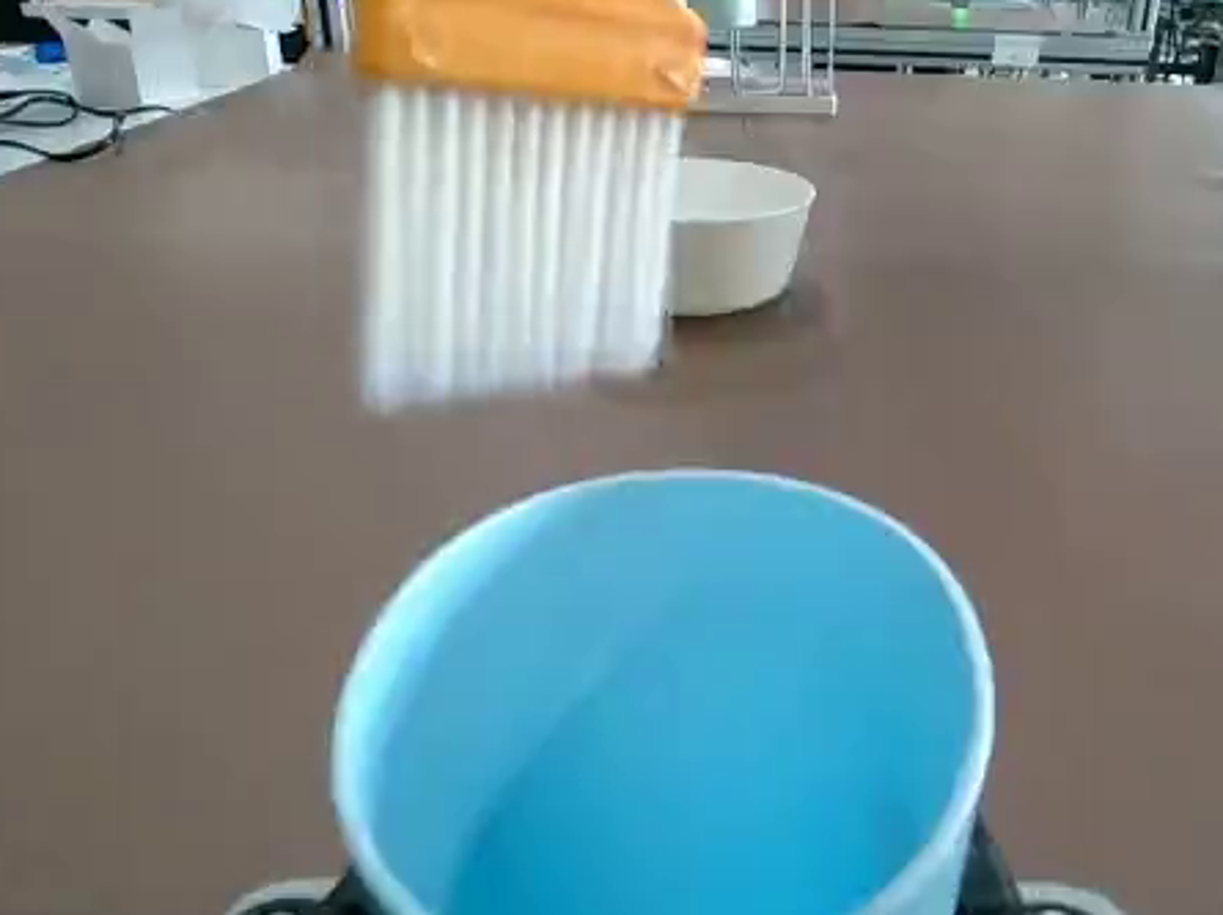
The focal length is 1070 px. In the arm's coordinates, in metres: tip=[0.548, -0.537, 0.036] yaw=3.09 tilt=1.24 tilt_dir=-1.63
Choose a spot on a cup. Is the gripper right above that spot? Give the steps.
Cup: at (674, 735)
Going straight down, the gripper lands at: (701, 808)
Offset right in the image: about -0.004 m
Offset up in the image: about 0.003 m
Image right, in the arm's axes = (cos(yaw), sin(yaw)) = (cos(3.09), sin(3.09)) = (-0.999, 0.052)
Image up, in the arm's axes = (-sin(yaw), cos(yaw)) = (-0.052, -0.999)
Move = offset right * image right + offset up * image up = -0.004 * (-0.999, 0.052) + 0.003 * (-0.052, -0.999) = (0.004, -0.003) m
Target = tip + move = (0.548, -0.537) + (0.004, -0.003) = (0.552, -0.540) m
Length of the move = sqrt(0.004^2 + (-0.003)^2) = 0.005 m
Lined up (within 0.02 m)? 0.005 < 0.02, so yes
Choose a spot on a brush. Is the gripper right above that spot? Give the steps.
Brush: at (526, 67)
Going straight down, the gripper lands at: (701, 808)
Offset right in the image: about -0.032 m
Offset up in the image: about 0.063 m
Image right, in the arm's axes = (cos(yaw), sin(yaw)) = (cos(3.09), sin(3.09)) = (-0.999, 0.052)
Image up, in the arm's axes = (-sin(yaw), cos(yaw)) = (-0.052, -0.999)
Move = offset right * image right + offset up * image up = -0.032 * (-0.999, 0.052) + 0.063 * (-0.052, -0.999) = (0.029, -0.065) m
Target = tip + move = (0.548, -0.537) + (0.029, -0.065) = (0.577, -0.602) m
Length of the move = sqrt(0.029^2 + (-0.065)^2) = 0.071 m
Lined up (within 0.02 m)? 0.071 >= 0.02, so no
